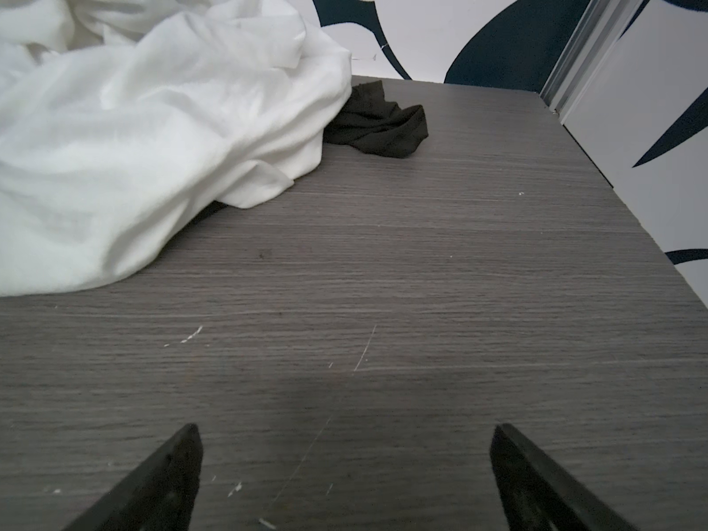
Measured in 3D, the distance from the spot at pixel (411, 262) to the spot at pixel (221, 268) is 119 millimeters.
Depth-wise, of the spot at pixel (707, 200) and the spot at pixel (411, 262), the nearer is the spot at pixel (411, 262).
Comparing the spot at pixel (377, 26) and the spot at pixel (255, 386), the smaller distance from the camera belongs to the spot at pixel (255, 386).
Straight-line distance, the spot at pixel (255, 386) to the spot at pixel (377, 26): 386 millimeters.
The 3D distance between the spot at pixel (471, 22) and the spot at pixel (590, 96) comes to 182 millimeters.
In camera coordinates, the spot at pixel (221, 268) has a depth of 180 millimeters.
